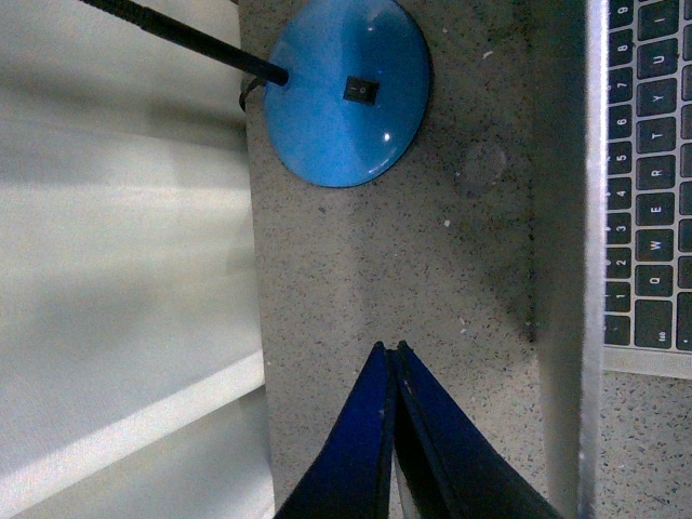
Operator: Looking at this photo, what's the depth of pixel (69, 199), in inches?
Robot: 9.9 inches or so.
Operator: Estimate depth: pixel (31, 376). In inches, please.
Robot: 9.9 inches, roughly.
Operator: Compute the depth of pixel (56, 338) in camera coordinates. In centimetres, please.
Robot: 27.7 centimetres or so.
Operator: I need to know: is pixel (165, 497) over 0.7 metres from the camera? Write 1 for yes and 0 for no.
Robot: 0
